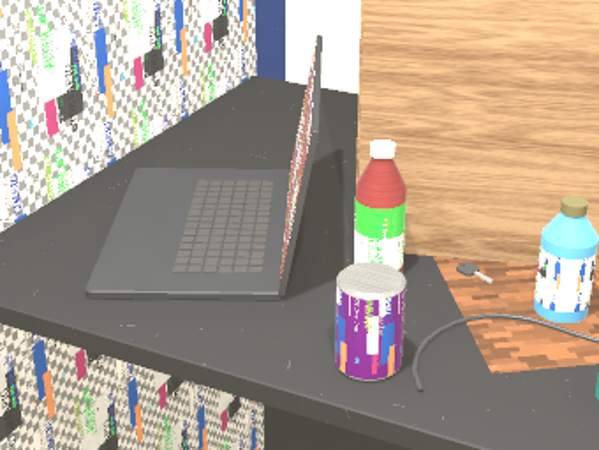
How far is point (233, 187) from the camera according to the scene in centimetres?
147.5

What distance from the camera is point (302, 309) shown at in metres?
1.212

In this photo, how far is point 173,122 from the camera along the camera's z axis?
171.8cm

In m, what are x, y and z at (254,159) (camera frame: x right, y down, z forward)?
(-0.071, -0.104, 1.594)

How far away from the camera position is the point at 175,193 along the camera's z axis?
1.462 meters

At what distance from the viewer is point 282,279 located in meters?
1.213

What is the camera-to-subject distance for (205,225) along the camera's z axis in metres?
1.374

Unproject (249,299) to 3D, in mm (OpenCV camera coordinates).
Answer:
(-61, 89, 1228)

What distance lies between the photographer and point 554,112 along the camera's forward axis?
1201mm

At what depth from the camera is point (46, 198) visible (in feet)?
4.781

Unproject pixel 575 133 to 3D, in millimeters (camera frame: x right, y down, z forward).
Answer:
(337, -112, 1208)

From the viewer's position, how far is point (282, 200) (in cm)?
144.2
